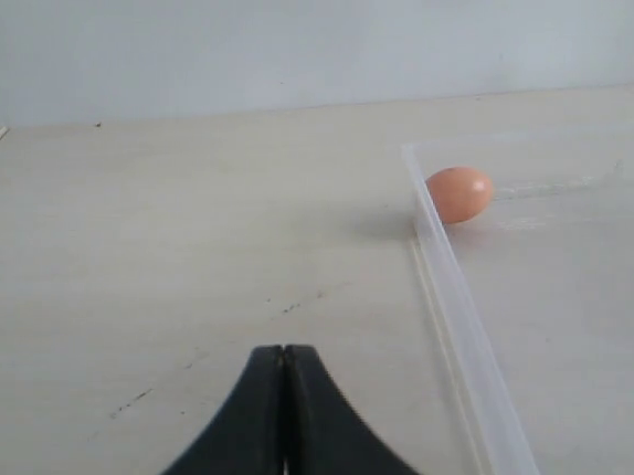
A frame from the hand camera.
Operator: quick check: the egg at (461, 190) left or right of the tool tip
Robot: right
Operator: Which way is the tray at (531, 276), left or right of the gripper jaws?
Robot: right
Operator: How far is the egg at (461, 190) in front of your fingers, counting only the direction they point (centimeters)?
Robot: 25
